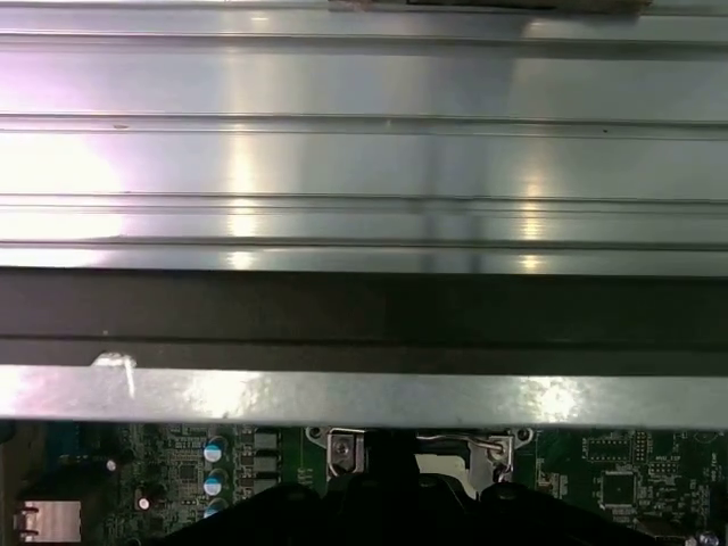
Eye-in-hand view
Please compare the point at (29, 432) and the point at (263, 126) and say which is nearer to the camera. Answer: The point at (29, 432).
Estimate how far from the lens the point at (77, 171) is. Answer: 221 mm.
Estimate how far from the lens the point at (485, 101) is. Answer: 227 mm.
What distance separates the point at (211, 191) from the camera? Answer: 224 mm.
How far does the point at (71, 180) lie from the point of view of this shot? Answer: 221 mm.
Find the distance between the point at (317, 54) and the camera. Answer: 227 mm.
